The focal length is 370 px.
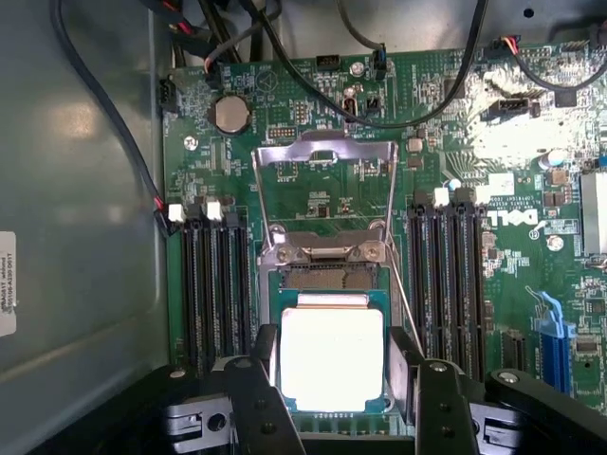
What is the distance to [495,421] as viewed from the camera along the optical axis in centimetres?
9.4

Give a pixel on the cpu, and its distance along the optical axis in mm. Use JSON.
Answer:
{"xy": [332, 364], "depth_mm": 142}

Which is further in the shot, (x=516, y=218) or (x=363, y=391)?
(x=516, y=218)

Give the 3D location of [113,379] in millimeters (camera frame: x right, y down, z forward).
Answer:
(-83, 65, 162)

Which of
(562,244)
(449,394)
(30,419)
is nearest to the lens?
(449,394)

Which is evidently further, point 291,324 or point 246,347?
point 246,347

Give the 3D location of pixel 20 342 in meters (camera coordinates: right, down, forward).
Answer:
(-0.086, 0.034, 0.112)

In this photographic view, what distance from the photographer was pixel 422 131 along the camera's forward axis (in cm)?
20.0

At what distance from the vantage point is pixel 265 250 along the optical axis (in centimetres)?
20.1

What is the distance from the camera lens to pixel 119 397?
0.090m

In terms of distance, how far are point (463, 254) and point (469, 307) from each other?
0.093 feet

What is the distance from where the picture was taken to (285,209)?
0.678 ft

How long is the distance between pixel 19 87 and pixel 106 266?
0.075 metres

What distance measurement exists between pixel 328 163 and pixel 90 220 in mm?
119

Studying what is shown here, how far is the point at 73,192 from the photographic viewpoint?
13.9cm

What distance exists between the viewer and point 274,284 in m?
0.205

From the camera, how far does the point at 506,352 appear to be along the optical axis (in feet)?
0.641

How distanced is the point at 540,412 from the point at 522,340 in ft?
0.382
